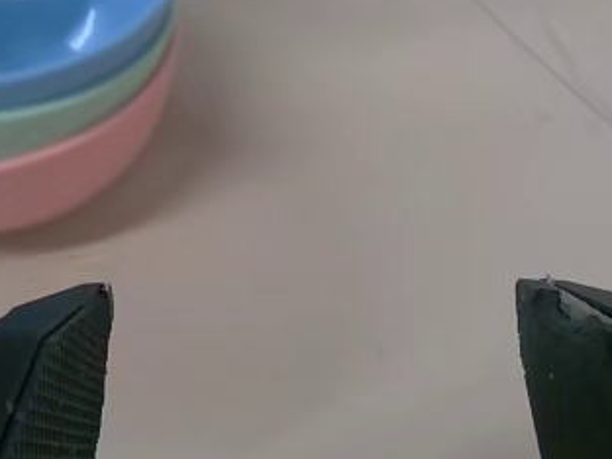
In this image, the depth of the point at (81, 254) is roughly 26 cm.
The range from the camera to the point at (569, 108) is 34 cm.
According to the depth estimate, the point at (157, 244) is 27 cm from the camera.
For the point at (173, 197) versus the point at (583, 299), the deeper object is the point at (173, 197).
